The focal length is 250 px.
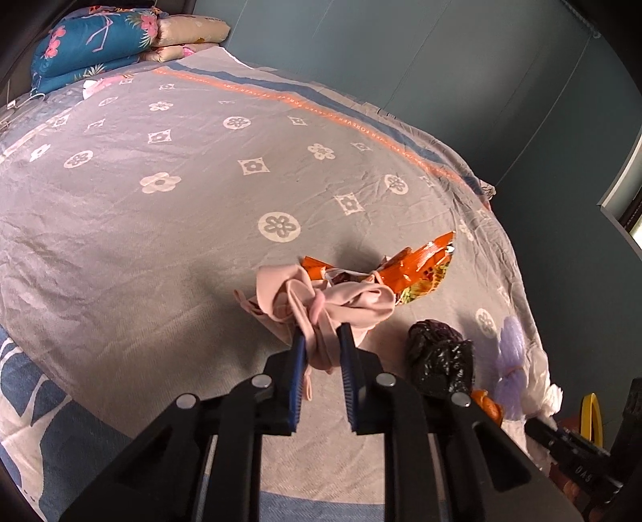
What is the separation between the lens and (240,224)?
224 mm

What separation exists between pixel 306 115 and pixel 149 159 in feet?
1.118

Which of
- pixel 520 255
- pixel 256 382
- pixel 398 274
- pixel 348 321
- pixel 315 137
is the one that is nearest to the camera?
pixel 256 382

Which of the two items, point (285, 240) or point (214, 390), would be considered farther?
point (285, 240)

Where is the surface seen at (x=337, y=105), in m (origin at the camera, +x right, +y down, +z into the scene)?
(0.044, -0.442, 0.540)

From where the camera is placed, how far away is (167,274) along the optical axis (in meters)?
0.162

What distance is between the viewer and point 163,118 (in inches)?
10.92

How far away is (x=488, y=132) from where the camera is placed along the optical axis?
1.055 metres

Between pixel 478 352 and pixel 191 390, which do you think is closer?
pixel 191 390

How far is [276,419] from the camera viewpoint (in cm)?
6.3

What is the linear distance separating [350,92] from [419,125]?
469 millimetres

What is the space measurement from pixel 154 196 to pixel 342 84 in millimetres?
1478

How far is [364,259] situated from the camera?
0.256 metres

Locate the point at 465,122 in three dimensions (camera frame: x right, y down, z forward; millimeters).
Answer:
(862, -897, 1083)

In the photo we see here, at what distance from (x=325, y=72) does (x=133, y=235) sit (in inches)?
61.31

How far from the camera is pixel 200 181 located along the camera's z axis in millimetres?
236

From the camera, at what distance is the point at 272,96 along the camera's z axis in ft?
1.511
